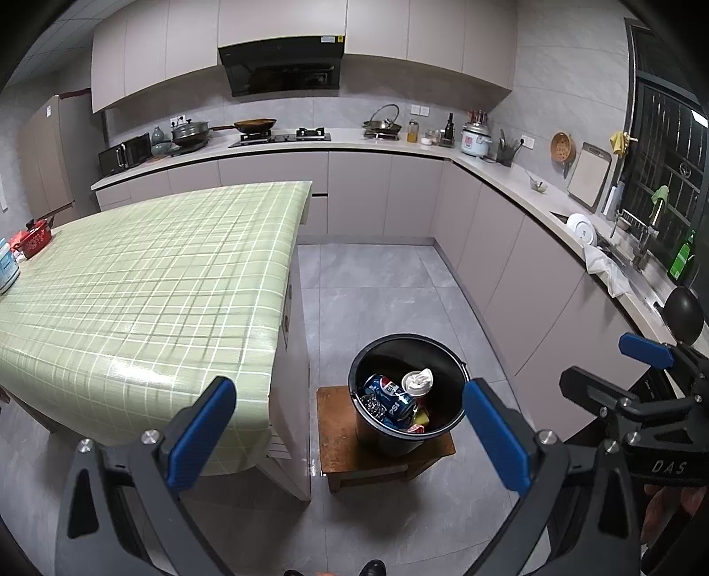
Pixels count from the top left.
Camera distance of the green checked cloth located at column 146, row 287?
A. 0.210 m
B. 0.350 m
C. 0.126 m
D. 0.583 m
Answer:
B
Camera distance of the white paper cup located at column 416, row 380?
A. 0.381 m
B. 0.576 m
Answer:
B
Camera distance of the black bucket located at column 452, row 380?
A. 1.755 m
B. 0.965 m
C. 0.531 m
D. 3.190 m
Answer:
C
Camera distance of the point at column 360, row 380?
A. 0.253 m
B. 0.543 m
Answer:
B
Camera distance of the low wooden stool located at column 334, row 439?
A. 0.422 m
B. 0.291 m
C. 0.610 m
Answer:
C
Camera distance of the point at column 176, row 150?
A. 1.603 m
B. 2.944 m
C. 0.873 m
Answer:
A
